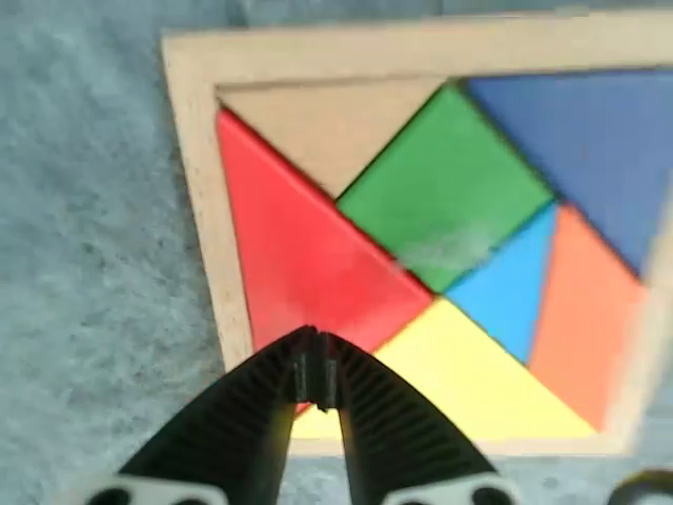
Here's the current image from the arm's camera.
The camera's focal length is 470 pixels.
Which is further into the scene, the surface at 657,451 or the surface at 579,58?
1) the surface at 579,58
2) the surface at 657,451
2
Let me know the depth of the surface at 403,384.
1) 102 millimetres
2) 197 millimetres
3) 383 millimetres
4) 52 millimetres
1
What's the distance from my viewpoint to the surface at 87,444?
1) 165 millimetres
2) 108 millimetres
1
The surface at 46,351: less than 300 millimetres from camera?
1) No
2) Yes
2
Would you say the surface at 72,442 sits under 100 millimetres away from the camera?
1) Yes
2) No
2
